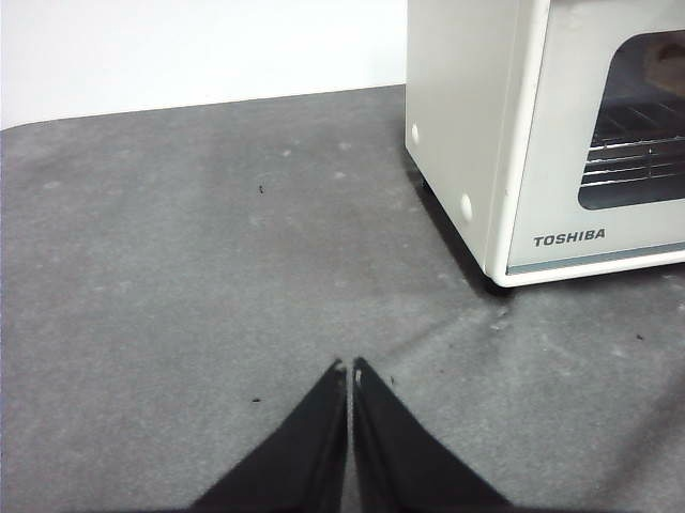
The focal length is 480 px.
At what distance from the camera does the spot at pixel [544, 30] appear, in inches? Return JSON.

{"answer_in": 7.9}

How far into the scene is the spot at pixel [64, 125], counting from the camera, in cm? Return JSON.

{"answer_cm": 63.2}

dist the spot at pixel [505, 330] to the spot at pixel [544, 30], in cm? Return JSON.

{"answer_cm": 16.2}

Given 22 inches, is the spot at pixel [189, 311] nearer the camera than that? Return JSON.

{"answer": true}

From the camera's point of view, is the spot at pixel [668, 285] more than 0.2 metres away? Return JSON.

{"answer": true}

